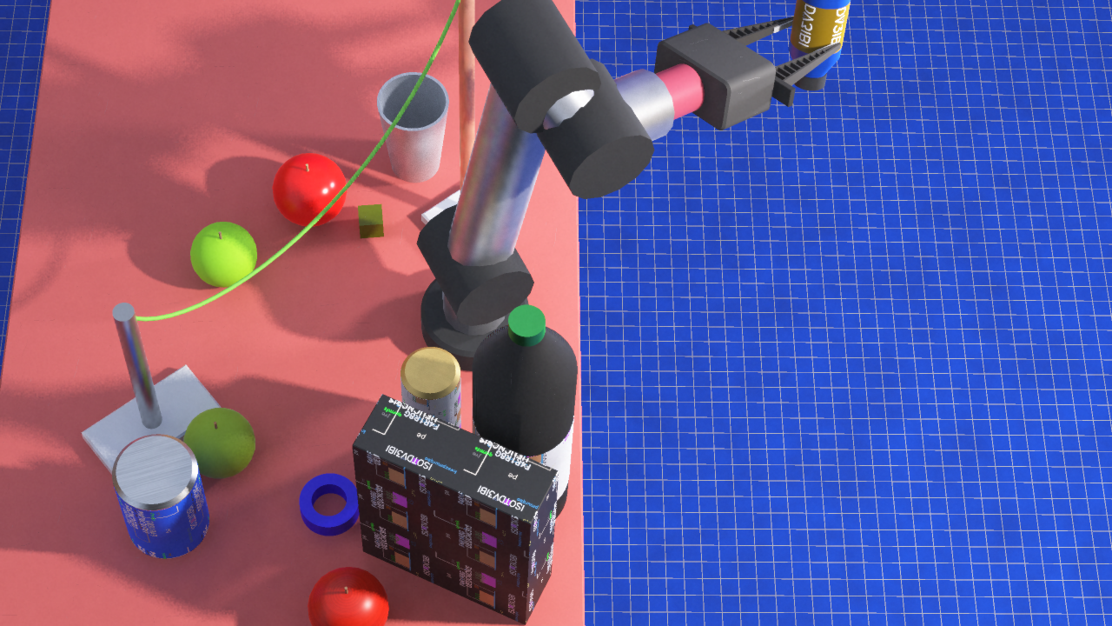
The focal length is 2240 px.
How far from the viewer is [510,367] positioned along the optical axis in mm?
1822

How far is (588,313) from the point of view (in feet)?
9.87

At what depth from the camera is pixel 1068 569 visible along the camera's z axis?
284.2 centimetres

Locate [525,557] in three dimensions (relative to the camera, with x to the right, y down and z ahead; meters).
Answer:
(-0.026, 0.205, 1.875)

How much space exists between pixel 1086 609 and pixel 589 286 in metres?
0.78

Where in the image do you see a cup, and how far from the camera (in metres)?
[415,125], 2.232 metres

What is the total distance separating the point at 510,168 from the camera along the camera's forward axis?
6.210ft

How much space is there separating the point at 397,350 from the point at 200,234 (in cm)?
21.9

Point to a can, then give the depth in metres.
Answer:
(161,496), 1.930 metres

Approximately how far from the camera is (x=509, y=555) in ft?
6.18

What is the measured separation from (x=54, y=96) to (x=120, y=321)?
18.10 inches

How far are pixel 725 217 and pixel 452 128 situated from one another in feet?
2.93

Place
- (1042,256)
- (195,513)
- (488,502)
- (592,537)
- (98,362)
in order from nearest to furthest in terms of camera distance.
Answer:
(488,502) → (195,513) → (98,362) → (592,537) → (1042,256)

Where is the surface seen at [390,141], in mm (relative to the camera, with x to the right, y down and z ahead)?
(-161, -167, 2175)

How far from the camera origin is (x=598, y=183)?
6.046ft

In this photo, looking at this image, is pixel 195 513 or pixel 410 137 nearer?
pixel 195 513

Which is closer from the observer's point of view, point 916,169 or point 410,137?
point 410,137

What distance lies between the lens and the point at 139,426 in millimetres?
2070

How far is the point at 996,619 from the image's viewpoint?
9.198ft
